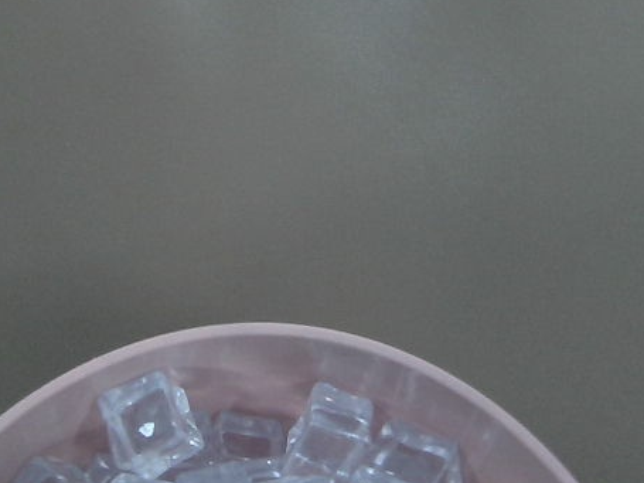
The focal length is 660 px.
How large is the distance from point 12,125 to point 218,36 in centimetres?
11.0

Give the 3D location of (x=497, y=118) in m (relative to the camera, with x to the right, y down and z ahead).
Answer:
(0.087, -0.061, 0.328)

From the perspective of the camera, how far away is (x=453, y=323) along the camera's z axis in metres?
0.290

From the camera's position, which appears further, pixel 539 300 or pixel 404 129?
pixel 404 129

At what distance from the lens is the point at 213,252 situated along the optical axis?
29.1 cm

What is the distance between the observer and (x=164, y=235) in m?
0.292

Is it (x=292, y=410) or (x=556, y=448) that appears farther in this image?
(x=556, y=448)

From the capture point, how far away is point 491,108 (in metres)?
0.330

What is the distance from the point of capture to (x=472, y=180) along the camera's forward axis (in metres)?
0.315

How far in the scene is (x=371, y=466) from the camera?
0.206 meters

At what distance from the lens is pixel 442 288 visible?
29.6 cm

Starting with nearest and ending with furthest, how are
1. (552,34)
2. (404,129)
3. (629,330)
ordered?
(629,330) → (404,129) → (552,34)

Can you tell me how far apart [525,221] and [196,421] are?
18.5 centimetres

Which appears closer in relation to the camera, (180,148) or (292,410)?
(292,410)

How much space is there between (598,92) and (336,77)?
0.437ft

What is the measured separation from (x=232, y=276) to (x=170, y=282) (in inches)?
1.07

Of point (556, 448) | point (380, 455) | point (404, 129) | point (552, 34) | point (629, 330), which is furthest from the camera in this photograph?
point (552, 34)

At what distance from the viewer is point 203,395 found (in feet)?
0.662

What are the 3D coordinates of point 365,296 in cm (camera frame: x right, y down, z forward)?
(1.9, 2.4, 29.1)

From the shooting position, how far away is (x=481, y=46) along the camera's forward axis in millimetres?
343

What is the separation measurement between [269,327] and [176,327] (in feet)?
0.131

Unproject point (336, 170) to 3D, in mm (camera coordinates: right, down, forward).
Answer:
(7, -33, 310)

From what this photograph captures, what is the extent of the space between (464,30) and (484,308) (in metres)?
0.148
